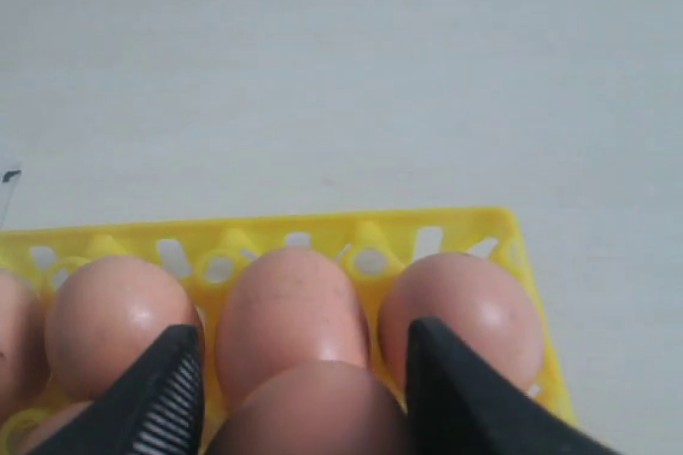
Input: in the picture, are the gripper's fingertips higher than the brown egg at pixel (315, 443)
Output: yep
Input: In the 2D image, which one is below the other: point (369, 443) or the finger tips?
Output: point (369, 443)
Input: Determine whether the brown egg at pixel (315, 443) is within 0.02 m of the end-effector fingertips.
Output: nope
